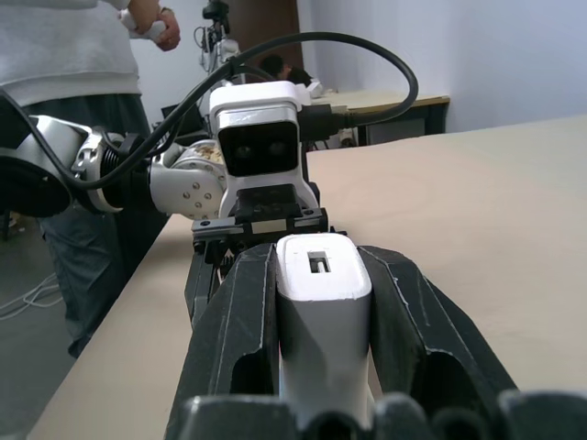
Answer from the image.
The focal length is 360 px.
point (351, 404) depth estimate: 0.091 metres
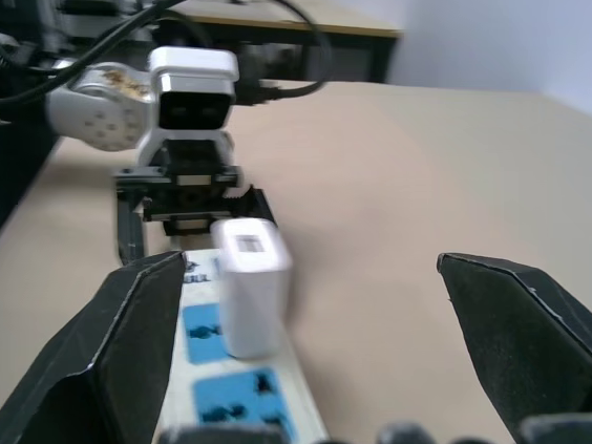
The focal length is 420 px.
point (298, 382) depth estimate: 0.184 metres
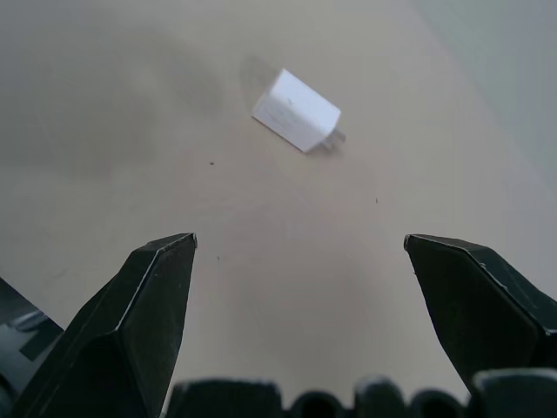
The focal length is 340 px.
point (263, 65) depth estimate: 0.242 metres
